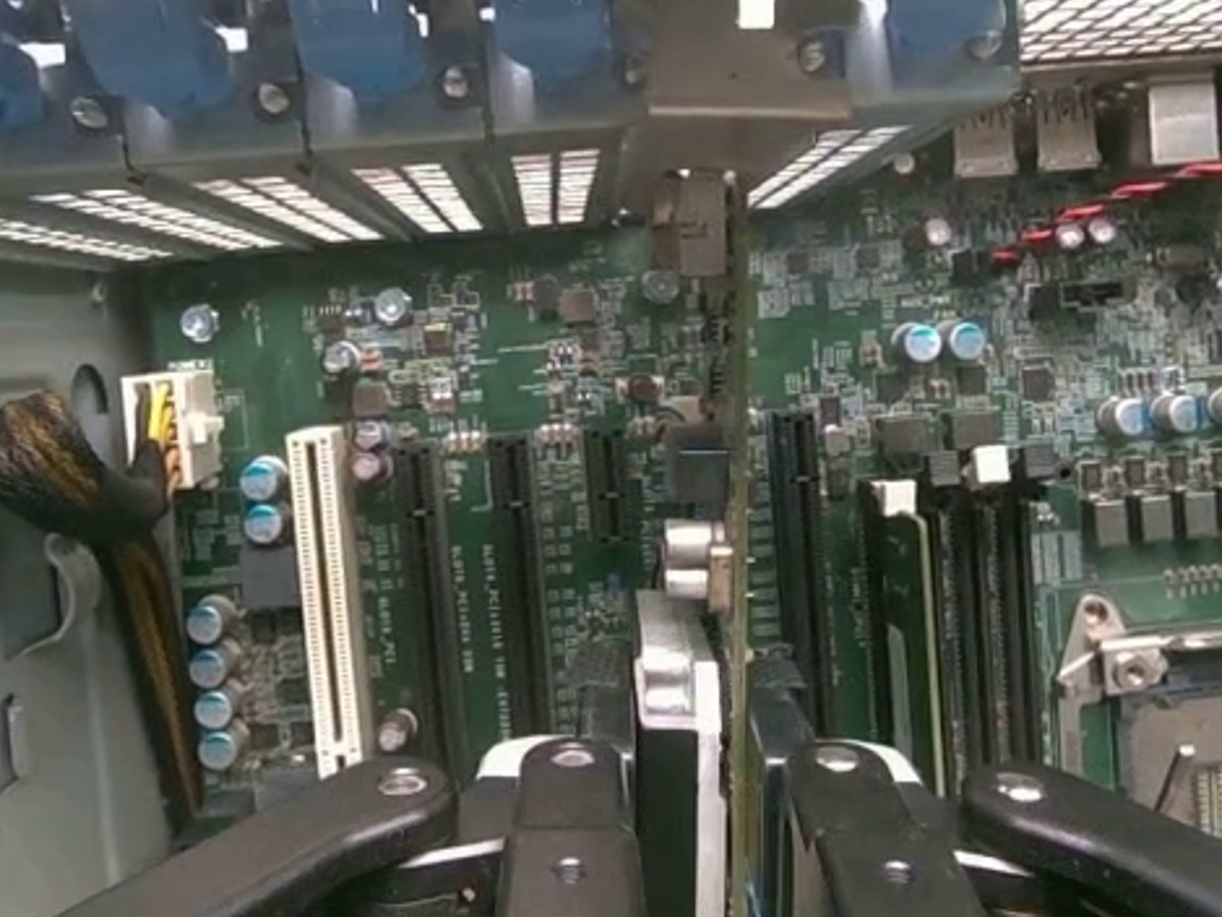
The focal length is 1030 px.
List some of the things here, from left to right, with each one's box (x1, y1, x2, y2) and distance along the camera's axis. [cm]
1. silver capacitor: [185, 594, 240, 646], 21.8 cm
2. silver capacitor: [188, 638, 242, 690], 21.8 cm
3. silver capacitor: [198, 719, 250, 774], 21.8 cm
4. white PCI slot: [287, 427, 373, 776], 21.3 cm
5. black PCIe slot: [393, 443, 474, 784], 21.6 cm
6. black PCIe slot: [487, 435, 552, 735], 22.2 cm
7. black PCIe slot: [584, 427, 628, 544], 22.0 cm
8. black PCIe slot: [769, 412, 834, 735], 22.0 cm
9. silver capacitor: [1094, 396, 1146, 438], 22.4 cm

